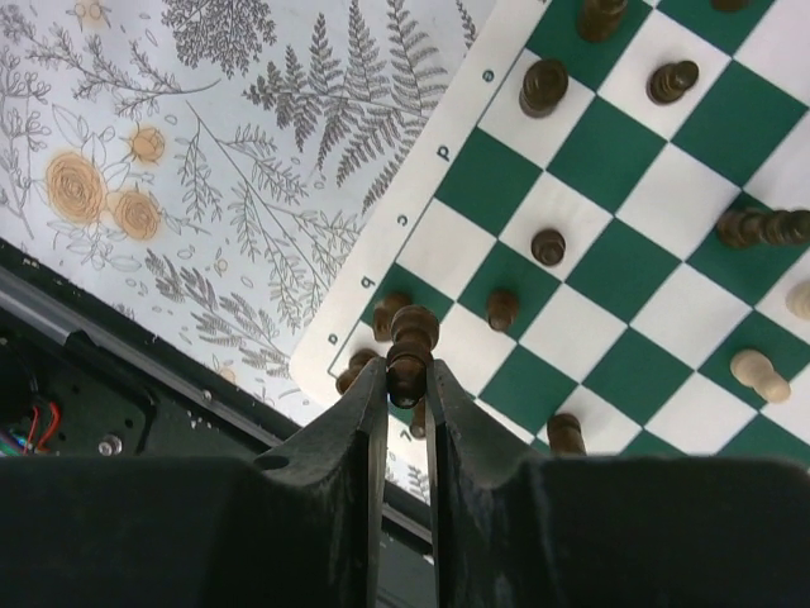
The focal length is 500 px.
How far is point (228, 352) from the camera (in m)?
0.29
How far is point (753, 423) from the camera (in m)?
0.23
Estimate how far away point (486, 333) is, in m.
0.25
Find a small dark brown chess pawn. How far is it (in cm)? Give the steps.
Position in the image: (544, 88)
Endpoints: (524, 78), (561, 97)
Size in the image = √((561 − 524)² + (97 − 78)²) = 42 px
Physical size ≈ 1.4 cm
Depth = focal length × physical size ÷ size in the image = 500 × 1.4 ÷ 42 = 16.7 cm
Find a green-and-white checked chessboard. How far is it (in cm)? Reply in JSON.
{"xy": [628, 332], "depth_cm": 23.4}
